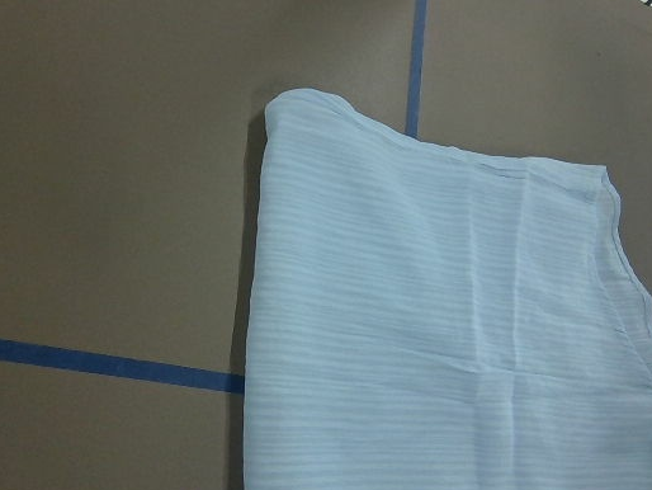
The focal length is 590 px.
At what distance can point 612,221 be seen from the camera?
0.479m

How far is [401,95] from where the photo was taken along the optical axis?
41.6 centimetres

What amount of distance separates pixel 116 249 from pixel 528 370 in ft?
0.910

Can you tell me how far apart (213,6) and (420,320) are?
0.780ft

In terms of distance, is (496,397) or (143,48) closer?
(143,48)

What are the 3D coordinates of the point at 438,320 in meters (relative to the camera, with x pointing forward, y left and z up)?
(0.386, -0.072, -0.049)

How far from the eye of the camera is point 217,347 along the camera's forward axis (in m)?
0.325

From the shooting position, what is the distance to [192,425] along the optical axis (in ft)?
1.017

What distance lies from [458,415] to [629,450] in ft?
0.493

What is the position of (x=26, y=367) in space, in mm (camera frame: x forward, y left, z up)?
(282, 145, -59)

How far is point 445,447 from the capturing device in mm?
367

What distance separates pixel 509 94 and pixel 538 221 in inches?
3.99

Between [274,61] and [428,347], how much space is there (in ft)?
0.680

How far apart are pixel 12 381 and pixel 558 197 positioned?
0.389 metres

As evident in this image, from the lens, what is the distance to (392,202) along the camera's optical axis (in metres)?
0.393

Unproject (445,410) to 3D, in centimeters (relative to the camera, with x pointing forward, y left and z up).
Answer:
(37.3, -7.4, -10.3)

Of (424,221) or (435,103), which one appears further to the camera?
(435,103)

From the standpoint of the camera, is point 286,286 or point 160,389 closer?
point 160,389

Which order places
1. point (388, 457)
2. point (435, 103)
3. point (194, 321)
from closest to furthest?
point (194, 321)
point (388, 457)
point (435, 103)

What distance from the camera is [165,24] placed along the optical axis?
35.0cm

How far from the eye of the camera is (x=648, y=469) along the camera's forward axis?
1.434ft

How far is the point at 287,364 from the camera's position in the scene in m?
0.331

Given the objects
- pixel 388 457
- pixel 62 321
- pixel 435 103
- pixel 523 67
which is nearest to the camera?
pixel 62 321
